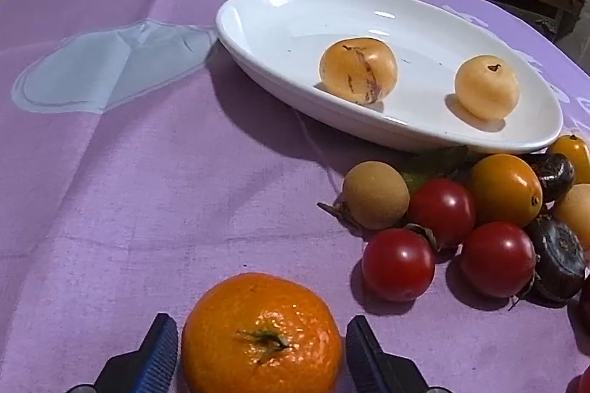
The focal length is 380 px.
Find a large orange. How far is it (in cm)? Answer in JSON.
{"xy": [262, 348], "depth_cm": 8.9}
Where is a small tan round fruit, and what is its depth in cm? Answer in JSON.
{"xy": [358, 70], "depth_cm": 18.0}
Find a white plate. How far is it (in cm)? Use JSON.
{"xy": [276, 31], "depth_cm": 26.8}
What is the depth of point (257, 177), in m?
0.177
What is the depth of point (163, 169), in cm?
17.8
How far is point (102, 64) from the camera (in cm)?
25.3
